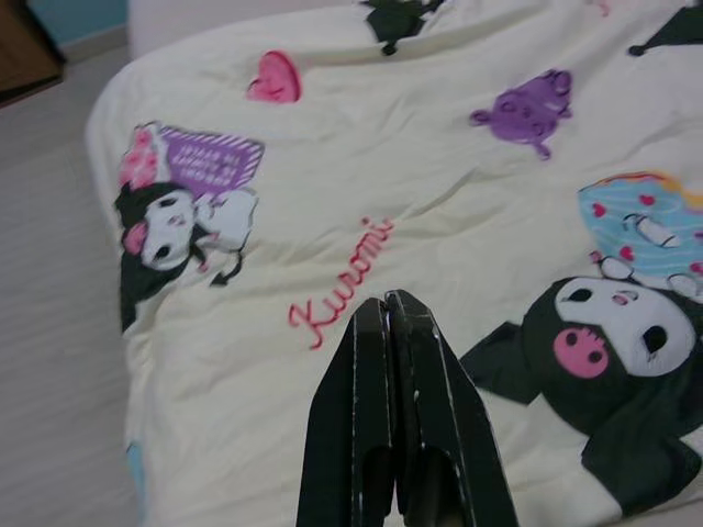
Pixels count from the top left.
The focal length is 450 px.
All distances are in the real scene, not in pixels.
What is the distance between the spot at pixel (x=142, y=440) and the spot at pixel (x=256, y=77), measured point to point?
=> About 42.3 centimetres
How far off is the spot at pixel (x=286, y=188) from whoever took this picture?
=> About 47.4 centimetres
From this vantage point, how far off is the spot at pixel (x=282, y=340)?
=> About 40.8 centimetres
